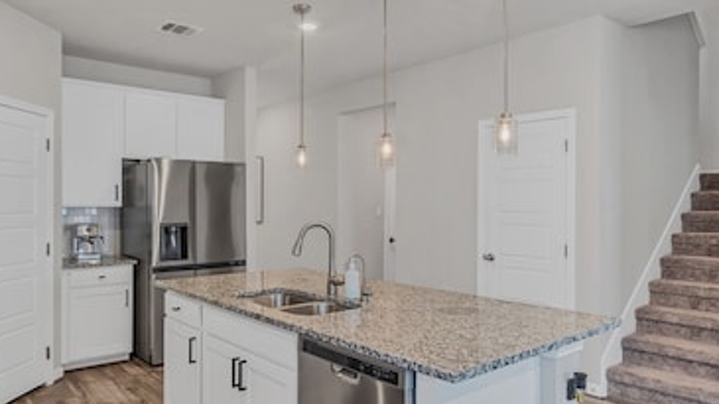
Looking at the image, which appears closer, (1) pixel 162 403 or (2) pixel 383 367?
(2) pixel 383 367

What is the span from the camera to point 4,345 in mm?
3496

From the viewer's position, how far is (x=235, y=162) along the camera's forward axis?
5.15m

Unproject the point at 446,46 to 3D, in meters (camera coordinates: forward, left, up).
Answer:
(4.53, -0.69, 1.26)

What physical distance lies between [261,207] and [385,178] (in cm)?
148

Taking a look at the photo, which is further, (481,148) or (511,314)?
(481,148)

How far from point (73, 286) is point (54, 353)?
0.51 meters

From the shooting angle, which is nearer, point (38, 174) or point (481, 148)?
point (38, 174)

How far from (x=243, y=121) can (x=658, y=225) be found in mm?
3695

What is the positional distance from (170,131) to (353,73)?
6.13 feet

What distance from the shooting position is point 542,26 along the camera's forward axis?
4.07m

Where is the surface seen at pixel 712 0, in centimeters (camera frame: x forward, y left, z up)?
(358, -219, 126)

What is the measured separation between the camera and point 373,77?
18.6 ft

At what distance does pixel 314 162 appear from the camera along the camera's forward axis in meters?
6.59

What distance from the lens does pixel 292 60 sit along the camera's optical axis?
197 inches

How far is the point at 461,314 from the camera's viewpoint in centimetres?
239

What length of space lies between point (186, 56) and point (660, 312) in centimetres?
433

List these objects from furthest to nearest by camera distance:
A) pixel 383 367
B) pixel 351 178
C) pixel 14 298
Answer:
pixel 351 178, pixel 14 298, pixel 383 367

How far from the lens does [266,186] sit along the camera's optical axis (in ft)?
24.2

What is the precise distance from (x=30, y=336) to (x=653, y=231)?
474 centimetres

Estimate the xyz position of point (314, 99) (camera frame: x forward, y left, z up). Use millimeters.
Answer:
(6548, 546, 1212)

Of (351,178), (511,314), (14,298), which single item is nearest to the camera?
(511,314)

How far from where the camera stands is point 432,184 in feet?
16.4
